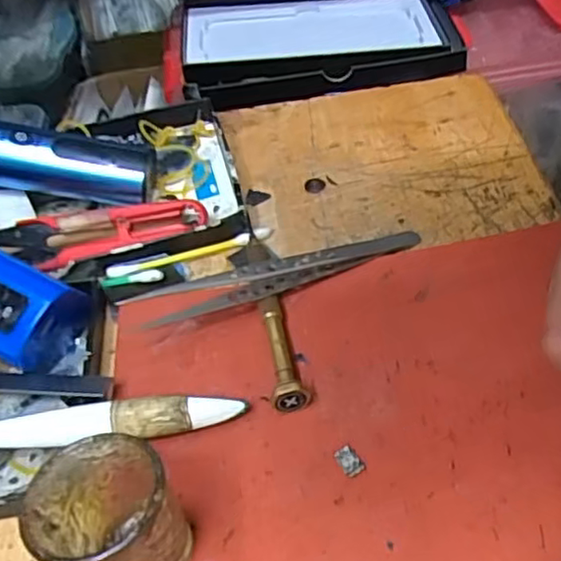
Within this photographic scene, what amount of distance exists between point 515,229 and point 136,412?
7.32 inches

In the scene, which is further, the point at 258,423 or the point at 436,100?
the point at 436,100

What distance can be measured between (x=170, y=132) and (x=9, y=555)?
22.7 cm

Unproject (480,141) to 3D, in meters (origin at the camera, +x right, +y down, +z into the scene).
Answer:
(0.112, -0.077, 0.337)

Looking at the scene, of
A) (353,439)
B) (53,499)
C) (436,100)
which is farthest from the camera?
(436,100)

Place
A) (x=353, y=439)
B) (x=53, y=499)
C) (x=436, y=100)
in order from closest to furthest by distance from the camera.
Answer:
(x=53, y=499) < (x=353, y=439) < (x=436, y=100)

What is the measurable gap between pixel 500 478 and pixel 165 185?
0.23 m

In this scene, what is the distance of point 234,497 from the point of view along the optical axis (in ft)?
0.73

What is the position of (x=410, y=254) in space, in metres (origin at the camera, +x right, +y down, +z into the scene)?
(0.061, -0.011, 0.283)

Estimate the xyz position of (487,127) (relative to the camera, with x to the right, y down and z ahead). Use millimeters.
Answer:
(119, -87, 345)

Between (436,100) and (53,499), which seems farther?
(436,100)

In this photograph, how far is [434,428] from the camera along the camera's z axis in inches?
8.78

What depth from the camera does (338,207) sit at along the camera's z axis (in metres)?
0.32

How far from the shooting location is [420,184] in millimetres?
321

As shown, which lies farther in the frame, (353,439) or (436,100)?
(436,100)

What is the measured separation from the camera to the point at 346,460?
22.0 cm

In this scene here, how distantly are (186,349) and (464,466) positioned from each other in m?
0.12

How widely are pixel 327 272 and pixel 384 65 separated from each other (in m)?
0.19

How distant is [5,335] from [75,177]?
0.10 metres

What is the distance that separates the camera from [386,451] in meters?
0.22

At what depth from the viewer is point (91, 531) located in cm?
20.5

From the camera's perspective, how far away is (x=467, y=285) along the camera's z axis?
0.26 metres

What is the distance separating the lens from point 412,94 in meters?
0.38
